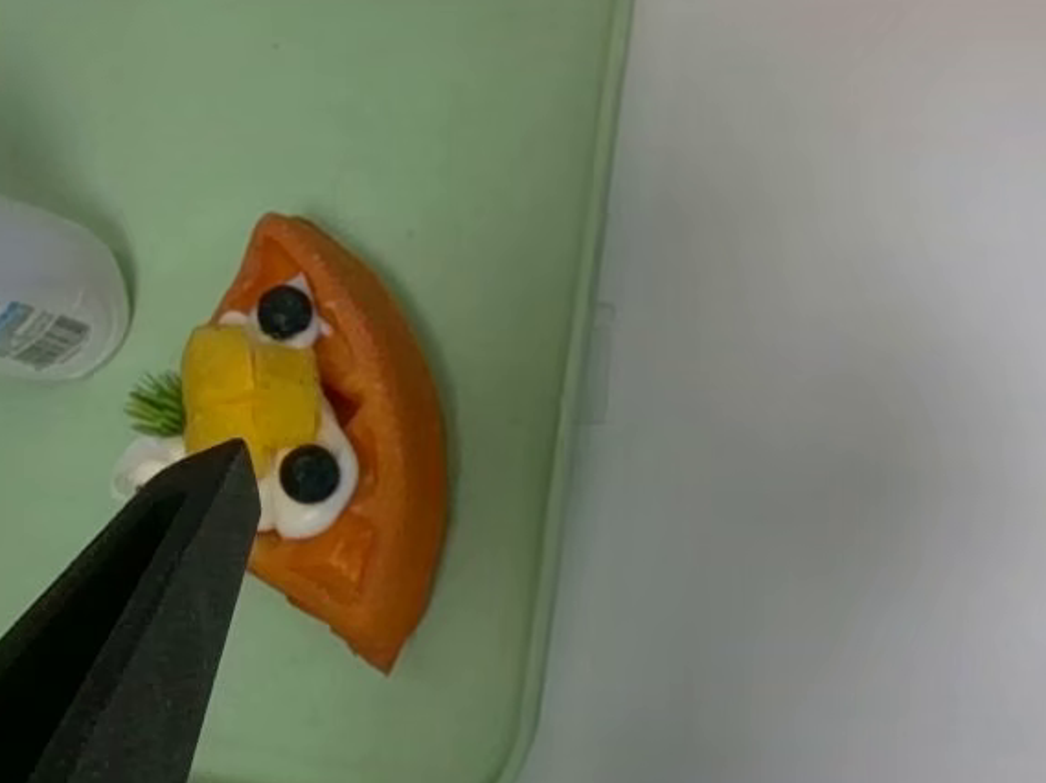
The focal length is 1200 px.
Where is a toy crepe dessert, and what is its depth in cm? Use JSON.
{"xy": [304, 372], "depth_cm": 26.4}
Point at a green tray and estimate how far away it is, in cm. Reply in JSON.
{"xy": [173, 46], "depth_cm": 34.7}
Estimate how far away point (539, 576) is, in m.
0.297
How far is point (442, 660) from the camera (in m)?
0.302
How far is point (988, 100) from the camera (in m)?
0.285
